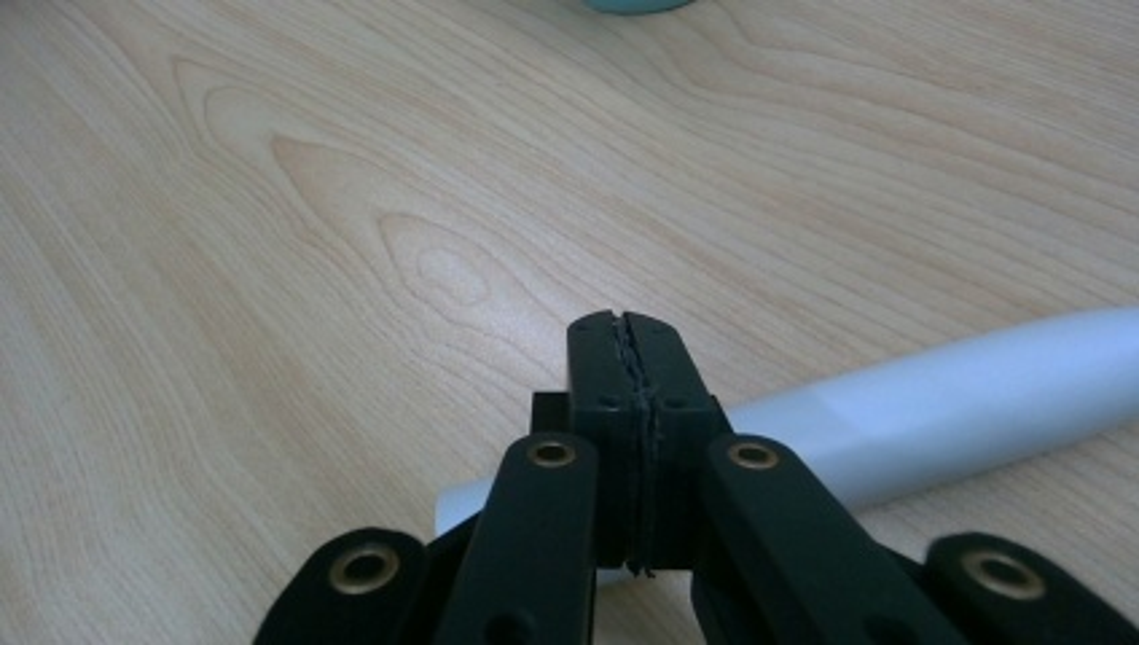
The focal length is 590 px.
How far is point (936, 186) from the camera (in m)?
0.150
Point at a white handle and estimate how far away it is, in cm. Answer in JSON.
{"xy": [968, 404], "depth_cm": 11.0}
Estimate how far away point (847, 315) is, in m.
0.138
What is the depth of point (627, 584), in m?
0.113
